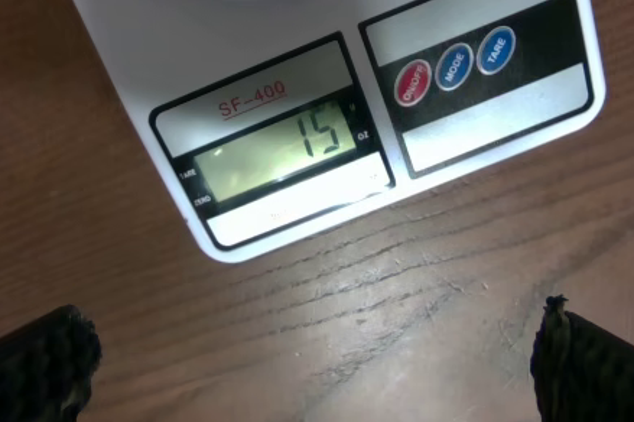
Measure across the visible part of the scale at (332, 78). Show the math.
True size ≈ 16.1 cm
Edge pixels: (116, 88), (604, 88)
Apparent size = 604 - 116 = 488 px
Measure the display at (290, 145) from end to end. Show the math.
True size ≈ 5.1 cm
Edge pixels: (205, 181), (345, 123)
Apparent size = √((345 - 205)² + (181 - 123)²) = 152 px
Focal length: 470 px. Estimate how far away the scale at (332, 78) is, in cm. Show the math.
Distance from the camera = focal length · true size / apparent size = 470 · 16.1 / 488 = 15.5 cm
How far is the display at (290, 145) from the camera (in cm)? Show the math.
Distance from the camera = focal length · true size / apparent size = 470 · 5.1 / 152 = 15.8 cm
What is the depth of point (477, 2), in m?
0.146
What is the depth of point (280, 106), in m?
0.152
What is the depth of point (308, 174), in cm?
16.1
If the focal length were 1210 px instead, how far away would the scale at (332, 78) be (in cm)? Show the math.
Distance from the camera = focal length · true size / apparent size = 1210 · 16.1 / 488 = 39.9 cm
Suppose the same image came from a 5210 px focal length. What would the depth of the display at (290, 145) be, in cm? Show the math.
Distance from the camera = focal length · true size / apparent size = 5210 · 5.1 / 152 = 174.8 cm
